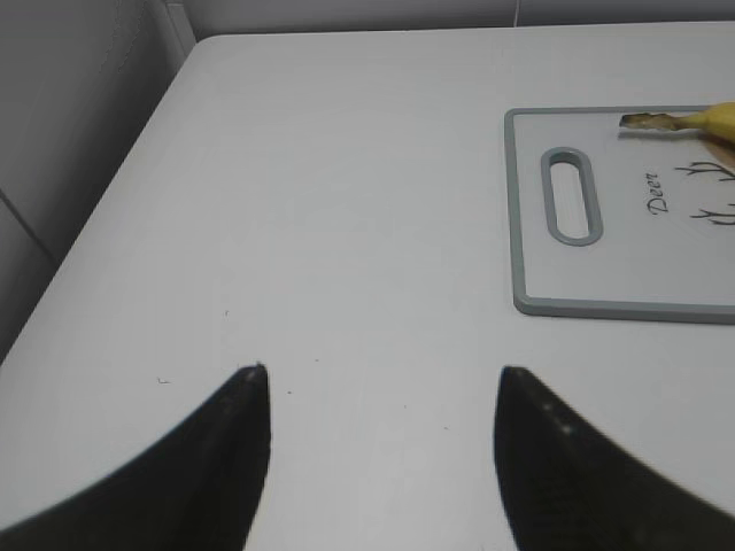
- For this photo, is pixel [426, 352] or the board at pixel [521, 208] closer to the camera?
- pixel [426, 352]
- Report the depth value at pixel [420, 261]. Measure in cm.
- about 43.6 cm
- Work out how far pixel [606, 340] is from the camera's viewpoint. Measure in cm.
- about 37.5 cm
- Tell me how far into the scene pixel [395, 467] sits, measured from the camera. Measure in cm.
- about 33.6 cm
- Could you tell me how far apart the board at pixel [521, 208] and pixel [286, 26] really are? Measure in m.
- about 0.406 m
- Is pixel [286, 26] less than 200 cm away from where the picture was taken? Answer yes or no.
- yes
